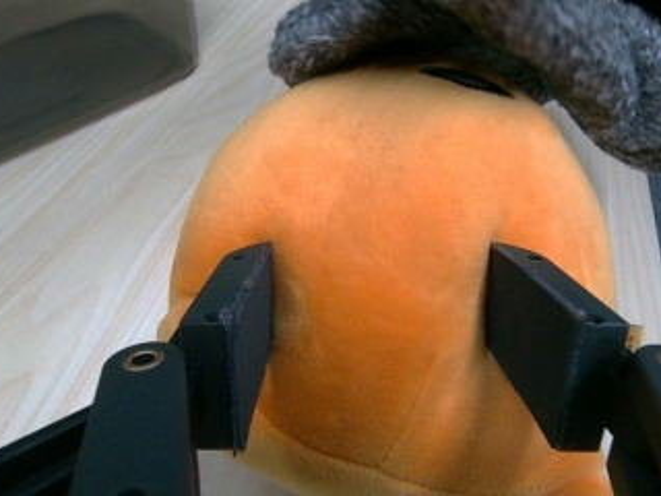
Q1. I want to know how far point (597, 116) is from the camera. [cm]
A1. About 13.8 cm.

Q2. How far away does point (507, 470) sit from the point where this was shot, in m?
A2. About 0.090 m.

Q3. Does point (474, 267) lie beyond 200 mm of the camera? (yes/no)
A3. No.

